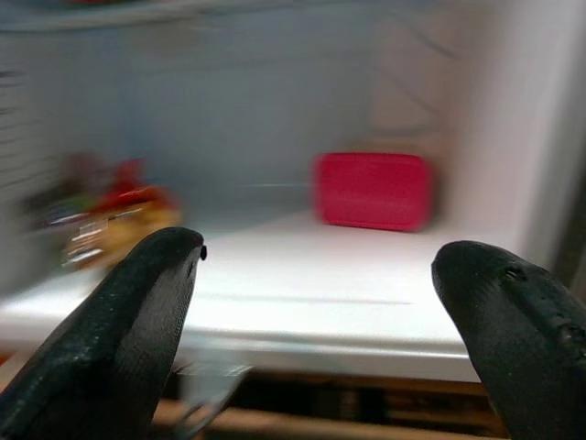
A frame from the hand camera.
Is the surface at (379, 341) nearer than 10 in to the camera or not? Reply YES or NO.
YES
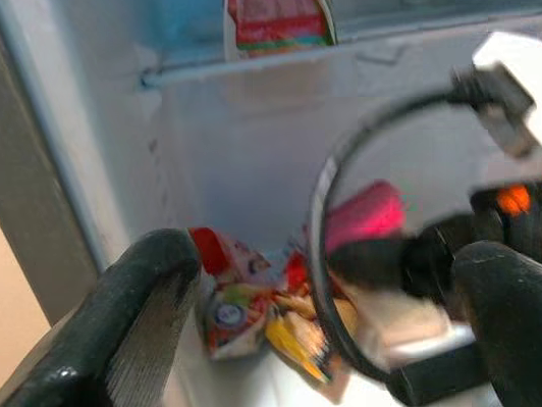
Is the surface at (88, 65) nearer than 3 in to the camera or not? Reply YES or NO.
NO
